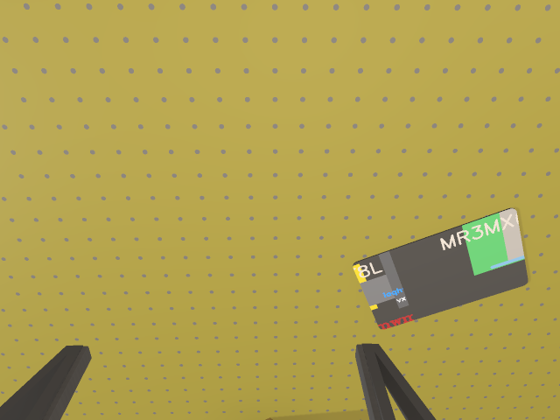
**Question:** How much depth separates the surface at [77, 272] from the surface at [309, 395], in cm? Round it.
**Answer:** ~5cm.

**Question:** How far back from the lens is the card at [444, 269], in cm? Round it.
**Answer:** ~22cm.

**Question:** Given the surface at [80, 15] and the surface at [166, 160], return the one closer to the camera.
**Answer:** The surface at [80, 15].

**Question:** How far is the card at [444, 269] away from the surface at [39, 155], in cm? Round it.
**Answer:** ~21cm.

**Question:** Please verify whether the lens is less than 30cm from the surface at [20, 311]. (Y/N)
**Answer:** Y.

**Question:** Estimate the camera's range to the surface at [40, 61]. Report lengths in cm. Round it.
**Answer:** ~17cm.

**Question:** For this image, determine the depth of the surface at [39, 155]. Report lengths in cm. Round it.
**Answer:** ~19cm.

